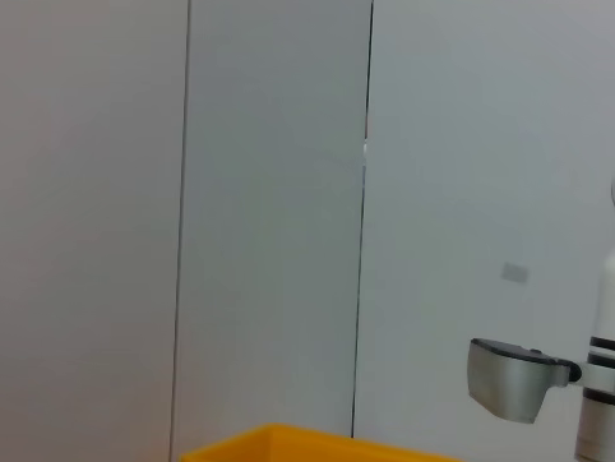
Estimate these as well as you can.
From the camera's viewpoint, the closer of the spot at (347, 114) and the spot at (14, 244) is the spot at (14, 244).
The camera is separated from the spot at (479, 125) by 100.4 centimetres.
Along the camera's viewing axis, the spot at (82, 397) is 57.7 centimetres out.
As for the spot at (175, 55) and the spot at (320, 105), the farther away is the spot at (320, 105).
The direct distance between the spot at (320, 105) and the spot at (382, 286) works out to 27.1 centimetres.
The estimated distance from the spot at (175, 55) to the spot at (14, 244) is 23.2 centimetres.
